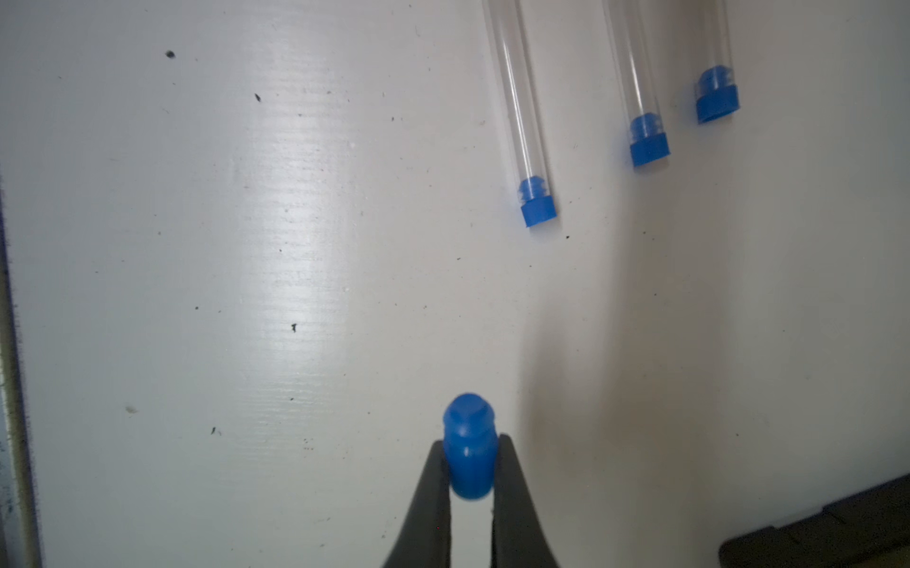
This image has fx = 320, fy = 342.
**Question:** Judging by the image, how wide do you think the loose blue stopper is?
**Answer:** 1.5 cm

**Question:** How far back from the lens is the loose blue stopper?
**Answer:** Roughly 8.1 cm.

